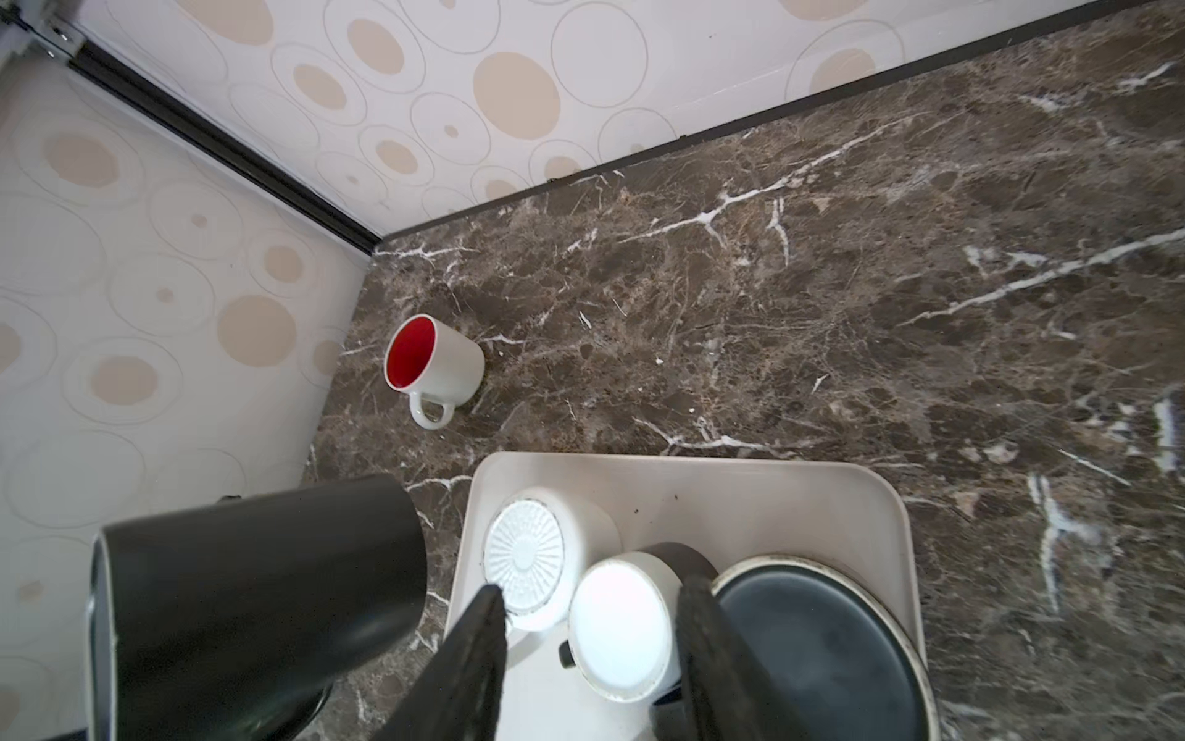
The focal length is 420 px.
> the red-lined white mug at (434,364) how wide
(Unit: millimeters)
roughly 113 mm
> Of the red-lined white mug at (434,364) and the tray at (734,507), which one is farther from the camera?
The red-lined white mug is further.
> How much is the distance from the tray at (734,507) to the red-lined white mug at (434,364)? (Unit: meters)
Straight line: 0.323 m.
